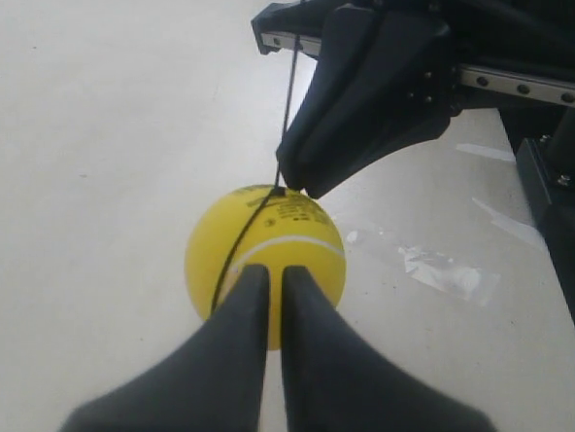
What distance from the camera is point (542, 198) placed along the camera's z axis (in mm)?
377

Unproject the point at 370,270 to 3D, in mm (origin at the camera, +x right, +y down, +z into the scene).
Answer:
(54, 35, 312)

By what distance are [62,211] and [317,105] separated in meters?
0.228

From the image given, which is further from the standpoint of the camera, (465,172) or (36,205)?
(465,172)

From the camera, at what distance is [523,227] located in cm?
37.2

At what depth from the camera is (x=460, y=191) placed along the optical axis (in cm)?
40.1

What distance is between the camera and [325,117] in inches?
6.40

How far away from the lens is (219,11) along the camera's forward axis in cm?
72.0

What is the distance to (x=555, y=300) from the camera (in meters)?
0.313

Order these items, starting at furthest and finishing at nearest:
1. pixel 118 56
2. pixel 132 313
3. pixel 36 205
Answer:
pixel 118 56
pixel 36 205
pixel 132 313

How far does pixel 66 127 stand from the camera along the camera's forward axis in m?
0.403

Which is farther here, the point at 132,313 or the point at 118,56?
the point at 118,56

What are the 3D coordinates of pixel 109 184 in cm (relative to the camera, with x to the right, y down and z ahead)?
(-13.0, -2.3, 34.9)

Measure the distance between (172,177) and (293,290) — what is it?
0.282 m

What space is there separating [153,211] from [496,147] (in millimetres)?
335

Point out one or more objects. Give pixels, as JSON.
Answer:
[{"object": "ball", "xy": [309, 259]}]

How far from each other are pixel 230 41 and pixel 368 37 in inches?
19.62

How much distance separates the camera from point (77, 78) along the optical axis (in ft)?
1.569
